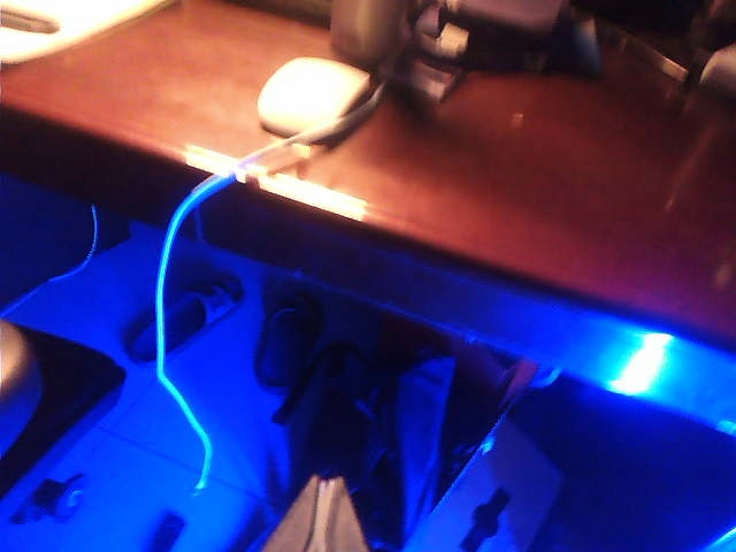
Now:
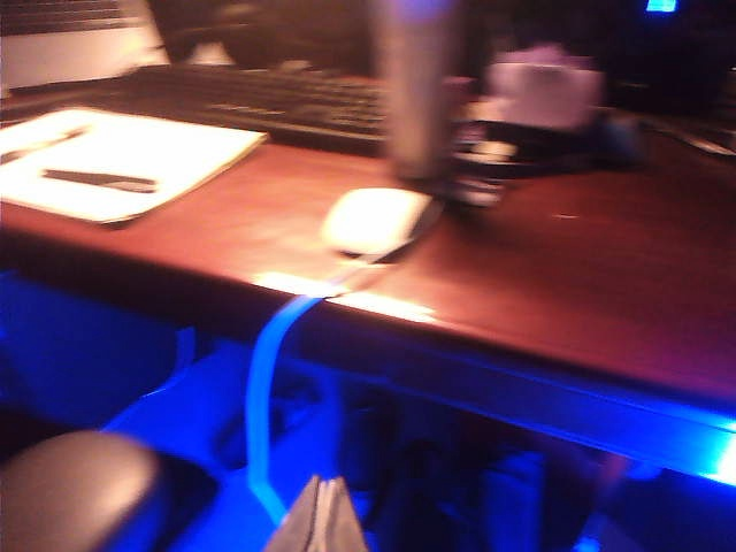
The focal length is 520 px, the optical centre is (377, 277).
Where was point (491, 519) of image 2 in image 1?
[403, 417]
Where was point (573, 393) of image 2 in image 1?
[504, 300]
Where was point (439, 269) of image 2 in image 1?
[378, 159]
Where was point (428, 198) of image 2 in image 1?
[372, 79]
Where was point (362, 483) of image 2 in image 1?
[279, 380]
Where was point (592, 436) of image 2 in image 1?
[517, 344]
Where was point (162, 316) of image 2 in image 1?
[49, 185]
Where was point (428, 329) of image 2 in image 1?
[359, 223]
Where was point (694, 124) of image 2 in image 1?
[652, 39]
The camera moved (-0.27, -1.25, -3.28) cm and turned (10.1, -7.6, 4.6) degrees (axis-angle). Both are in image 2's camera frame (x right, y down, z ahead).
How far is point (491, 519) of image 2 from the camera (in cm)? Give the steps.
In image 1: (403, 417)
Lens distortion: small
Corrected for the turn = (403, 417) rotated by (-10.1, 7.6, -4.6) degrees = (493, 519)
Parallax in x = 493 - 491 = 2 px, too small to triangulate
Estimated depth ≈ 70.8 cm
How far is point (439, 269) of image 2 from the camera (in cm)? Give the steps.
In image 1: (378, 159)
Lens distortion: small
Corrected for the turn = (378, 159) rotated by (-10.1, 7.6, -4.6) degrees = (441, 250)
Parallax in y = 250 - 269 = -19 px
Pixels from centre = 250 - 277 = -27 px
Depth = (focal length · move down - pixels from centre · move ahead) / parallax = (520 · (-1.25) - (-27) · (-3.28)) / (-19) = (-650 - 88.56) / (-19) = -738.56 / (-19) = 38.9 cm
